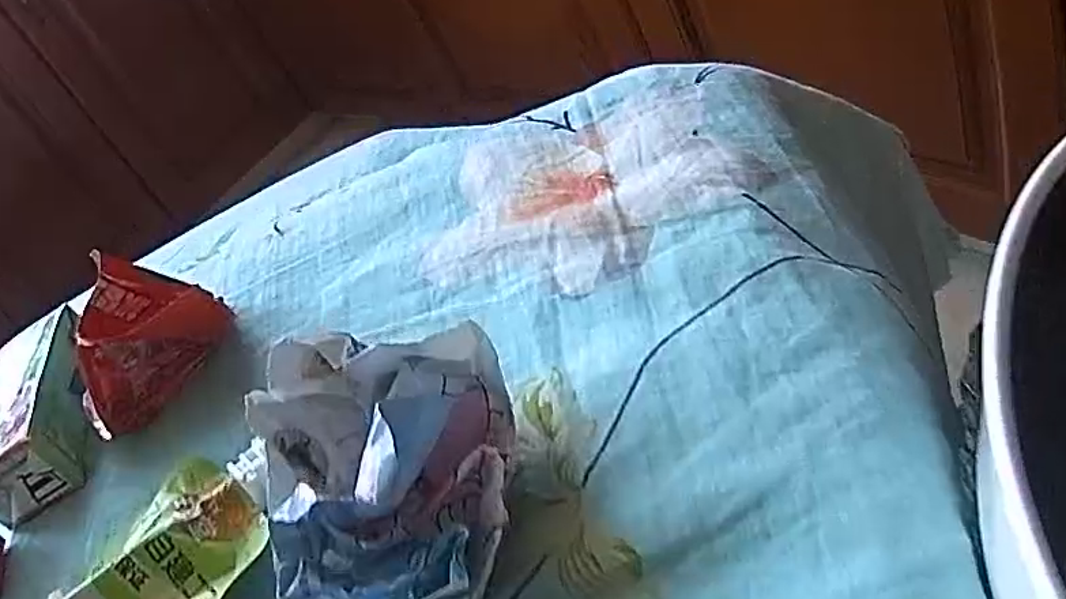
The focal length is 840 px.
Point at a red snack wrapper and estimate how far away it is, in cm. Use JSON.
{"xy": [149, 330], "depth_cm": 27.0}
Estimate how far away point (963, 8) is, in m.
0.489
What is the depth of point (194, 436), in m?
0.275
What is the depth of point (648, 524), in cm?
16.6
